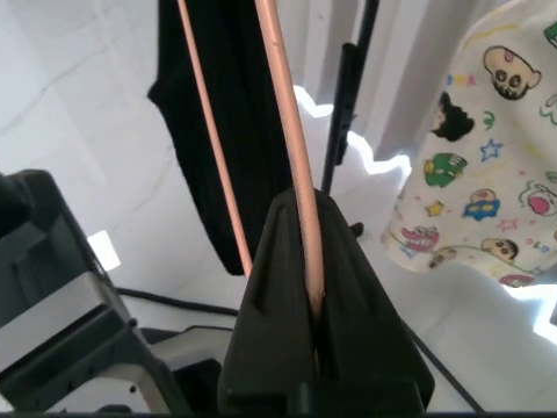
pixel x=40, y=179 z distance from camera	0.533 m
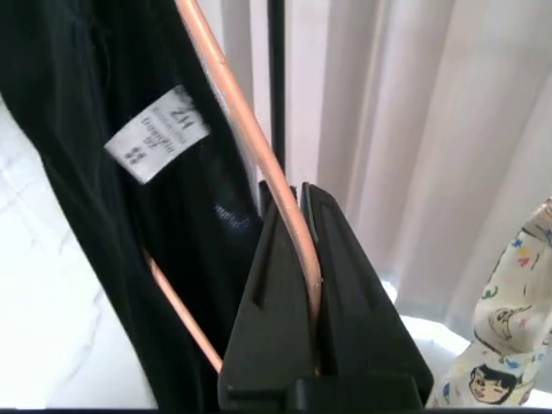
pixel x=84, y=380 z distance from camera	1.171 m
